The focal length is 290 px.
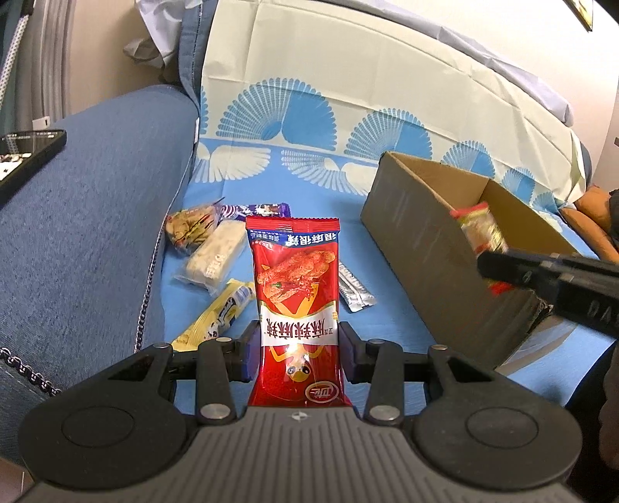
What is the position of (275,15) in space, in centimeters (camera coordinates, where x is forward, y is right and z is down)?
(48.0, -6.1, -55.9)

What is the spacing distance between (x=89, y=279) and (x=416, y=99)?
798 millimetres

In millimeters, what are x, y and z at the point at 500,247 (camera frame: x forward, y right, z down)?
(156, 131, -8)

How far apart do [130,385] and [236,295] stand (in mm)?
208

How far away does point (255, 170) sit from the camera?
584 millimetres

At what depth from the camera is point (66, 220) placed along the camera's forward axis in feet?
0.412

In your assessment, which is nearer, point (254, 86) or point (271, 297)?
point (271, 297)

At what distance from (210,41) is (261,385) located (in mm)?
658

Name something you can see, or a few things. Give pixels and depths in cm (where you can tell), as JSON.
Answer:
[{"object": "tall red snack bag", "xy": [296, 302], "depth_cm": 16.2}, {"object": "dark phone", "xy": [23, 155]}, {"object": "pale rice bar", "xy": [217, 257], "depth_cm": 30.8}, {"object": "purple bar", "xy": [257, 211]}, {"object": "open cardboard box", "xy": [422, 240], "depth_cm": 33.8}, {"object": "silver bar", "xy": [354, 288], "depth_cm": 33.9}]

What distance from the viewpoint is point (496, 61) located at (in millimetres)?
638

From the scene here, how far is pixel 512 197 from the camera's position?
1.463 feet

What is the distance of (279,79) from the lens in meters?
0.555

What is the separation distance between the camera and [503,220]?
47.2 cm

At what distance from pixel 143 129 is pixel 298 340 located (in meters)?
0.288

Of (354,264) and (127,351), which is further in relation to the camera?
(354,264)

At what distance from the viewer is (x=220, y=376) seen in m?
0.075

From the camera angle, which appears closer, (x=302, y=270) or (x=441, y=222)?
(x=302, y=270)

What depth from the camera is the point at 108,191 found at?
0.173 meters
